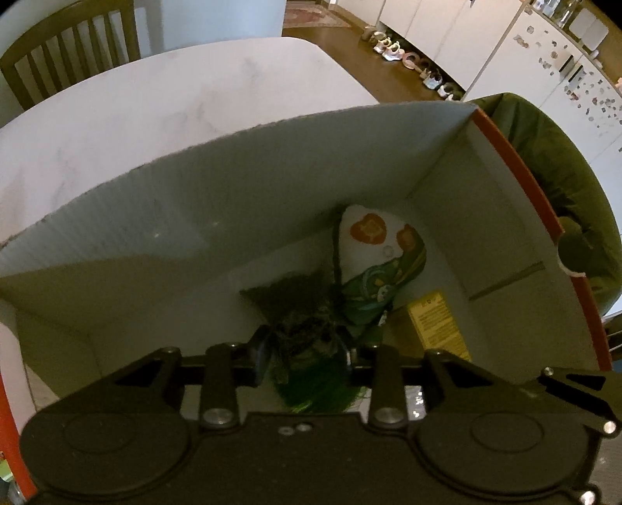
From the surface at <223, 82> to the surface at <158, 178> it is 0.235 m.
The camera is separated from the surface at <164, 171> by 0.088 m.
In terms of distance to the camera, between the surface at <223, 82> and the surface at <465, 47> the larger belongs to the surface at <465, 47>.
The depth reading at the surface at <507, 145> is 0.130 m.
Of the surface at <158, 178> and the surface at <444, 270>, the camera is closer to the surface at <158, 178>.
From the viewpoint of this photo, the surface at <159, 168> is 0.085 m away.
